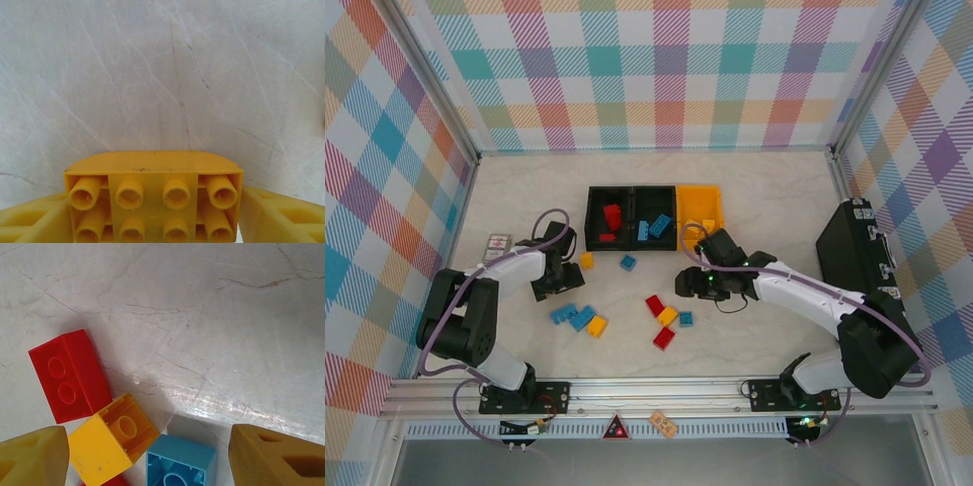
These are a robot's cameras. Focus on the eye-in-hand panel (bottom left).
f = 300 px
Q1. What's the approach-axis offset to the yellow brick at pixel (x=112, y=438) from the fingertips? Measure in metres. Roughly is fine.
A1. 0.04

Q2. Q: lateral offset of the red brick at pixel (x=69, y=374) from the end effector's fingertips. Measure in metres. Roughly is fine. Positive means right.
A2. -0.04

Q3. How far sideways, vertically and forward or back is the blue brick at pixel (x=181, y=474) from the tool tip? Measure in metres. Roughly is fine. Use signs: + is right and up and forward.
A3. (+0.02, -0.06, +0.03)

Q4. aim check on the yellow brick at pixel (x=112, y=438), tolerance 0.026 meters
Reply YES or NO.
A4. NO

Q5. How much distance separates the camera from the red brick at pixel (x=69, y=374)? Measure in metres. Roughly is fine.
A5. 0.17

